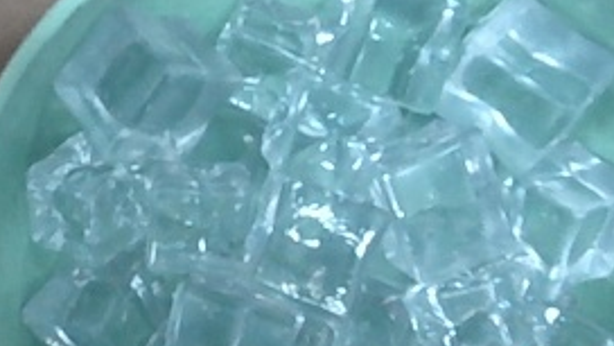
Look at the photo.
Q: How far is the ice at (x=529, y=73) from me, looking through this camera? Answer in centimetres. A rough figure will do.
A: 15 centimetres
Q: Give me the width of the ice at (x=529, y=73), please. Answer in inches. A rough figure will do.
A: 1 inch
